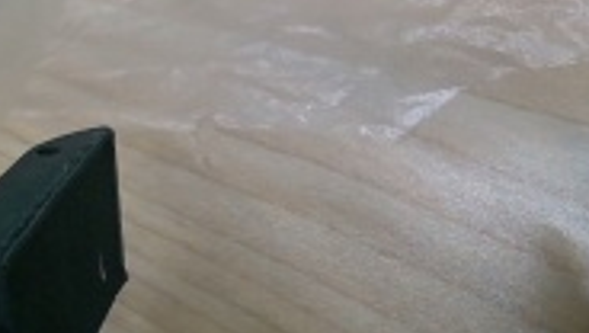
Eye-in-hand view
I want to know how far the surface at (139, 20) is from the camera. ~13.4 cm
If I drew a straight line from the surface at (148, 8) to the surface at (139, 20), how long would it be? ~0.3 cm
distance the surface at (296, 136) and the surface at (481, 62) ~3.7 cm
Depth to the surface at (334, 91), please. ~12.6 cm
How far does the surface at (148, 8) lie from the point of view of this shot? ~13.5 cm
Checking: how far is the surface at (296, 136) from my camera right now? ~12.3 cm
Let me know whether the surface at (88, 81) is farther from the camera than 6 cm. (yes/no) Yes
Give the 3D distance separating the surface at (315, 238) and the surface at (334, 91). ~2.8 cm
